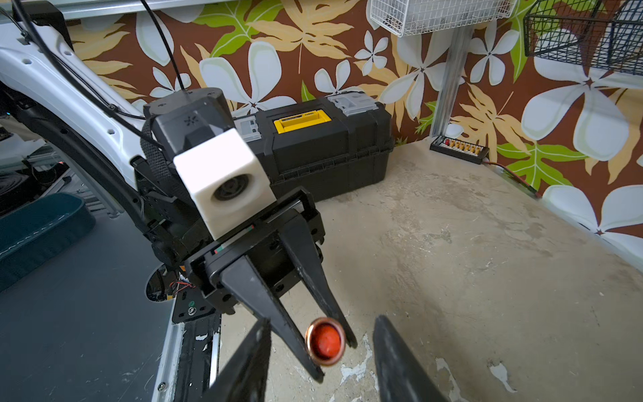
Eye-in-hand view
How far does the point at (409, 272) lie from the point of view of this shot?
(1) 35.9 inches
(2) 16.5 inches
2
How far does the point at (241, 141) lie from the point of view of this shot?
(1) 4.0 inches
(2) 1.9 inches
1
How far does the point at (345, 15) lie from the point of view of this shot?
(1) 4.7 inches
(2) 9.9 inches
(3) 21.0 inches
3
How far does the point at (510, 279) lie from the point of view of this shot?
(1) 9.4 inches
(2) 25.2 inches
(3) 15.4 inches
3
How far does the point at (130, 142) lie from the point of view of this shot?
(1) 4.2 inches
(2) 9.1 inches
2
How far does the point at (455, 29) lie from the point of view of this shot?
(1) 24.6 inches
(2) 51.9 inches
1
